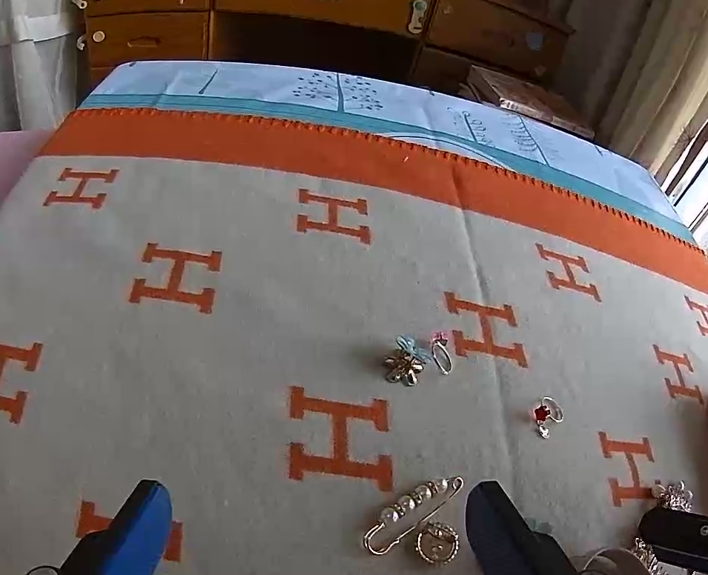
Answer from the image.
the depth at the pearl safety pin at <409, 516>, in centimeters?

That's 17.4 cm.

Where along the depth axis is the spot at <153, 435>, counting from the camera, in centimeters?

I'd estimate 17.4 cm.

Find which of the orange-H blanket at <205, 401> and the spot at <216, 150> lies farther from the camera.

The spot at <216, 150> is more distant.

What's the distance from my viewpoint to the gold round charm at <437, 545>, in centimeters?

Close to 16.7 cm.

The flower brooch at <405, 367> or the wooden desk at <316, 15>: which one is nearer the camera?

I'd say the flower brooch.

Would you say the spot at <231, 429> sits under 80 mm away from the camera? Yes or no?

No.

